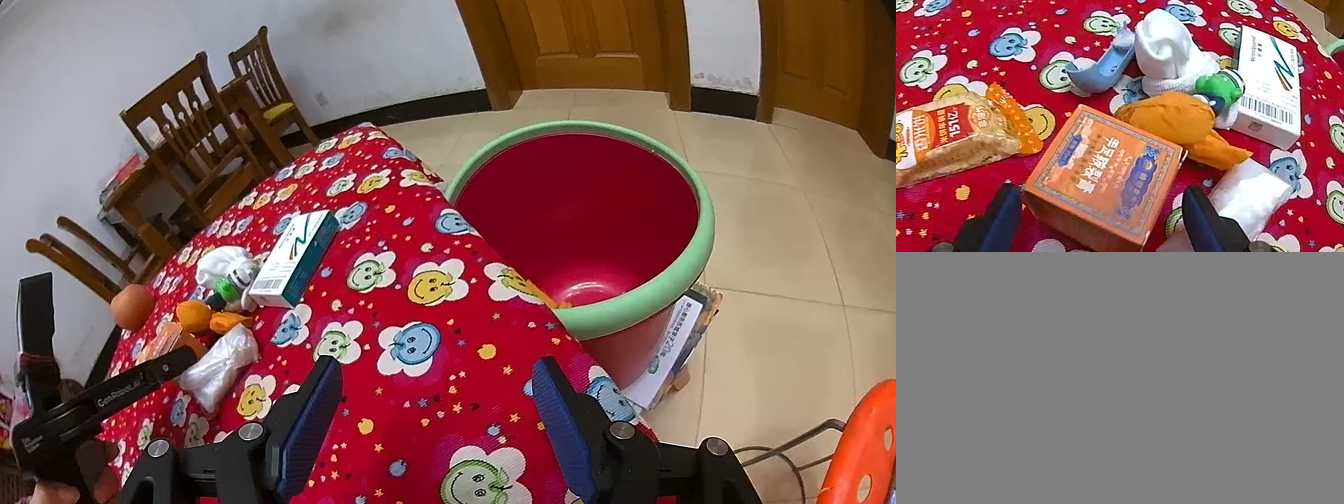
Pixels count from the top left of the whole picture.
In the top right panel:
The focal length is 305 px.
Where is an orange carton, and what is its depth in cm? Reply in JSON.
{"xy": [1104, 179], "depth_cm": 10.7}
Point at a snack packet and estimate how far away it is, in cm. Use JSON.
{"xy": [946, 137], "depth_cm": 14.0}
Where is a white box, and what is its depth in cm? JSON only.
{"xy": [1269, 88], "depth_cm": 17.6}
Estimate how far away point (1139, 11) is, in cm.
24.5
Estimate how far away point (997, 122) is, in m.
0.154
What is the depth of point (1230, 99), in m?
0.149
